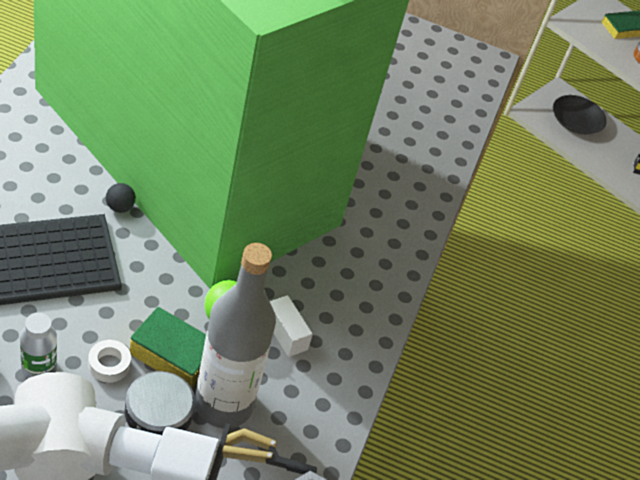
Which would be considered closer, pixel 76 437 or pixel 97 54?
pixel 76 437

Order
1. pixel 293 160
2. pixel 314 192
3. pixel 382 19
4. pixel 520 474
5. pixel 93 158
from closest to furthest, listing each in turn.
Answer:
pixel 382 19
pixel 293 160
pixel 314 192
pixel 93 158
pixel 520 474

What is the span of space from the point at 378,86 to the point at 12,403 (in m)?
0.609

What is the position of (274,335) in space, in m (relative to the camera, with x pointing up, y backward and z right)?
(-0.129, -1.465, -0.062)

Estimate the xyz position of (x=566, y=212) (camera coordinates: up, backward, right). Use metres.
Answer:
(0.071, -2.779, 0.634)

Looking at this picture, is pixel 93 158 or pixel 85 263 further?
pixel 93 158

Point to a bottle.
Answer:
(237, 345)

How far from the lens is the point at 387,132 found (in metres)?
1.771

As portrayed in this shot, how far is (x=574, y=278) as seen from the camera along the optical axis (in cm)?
263.4

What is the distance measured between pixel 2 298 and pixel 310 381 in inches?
16.38

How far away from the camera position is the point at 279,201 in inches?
56.69

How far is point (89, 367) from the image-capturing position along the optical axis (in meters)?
1.372

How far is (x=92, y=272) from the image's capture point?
1456 mm

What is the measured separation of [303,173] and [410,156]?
358 mm

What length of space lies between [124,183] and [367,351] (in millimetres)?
420

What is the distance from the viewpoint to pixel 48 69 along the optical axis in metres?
1.616

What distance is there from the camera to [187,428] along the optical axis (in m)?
1.342

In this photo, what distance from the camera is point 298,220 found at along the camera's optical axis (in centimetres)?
151.5
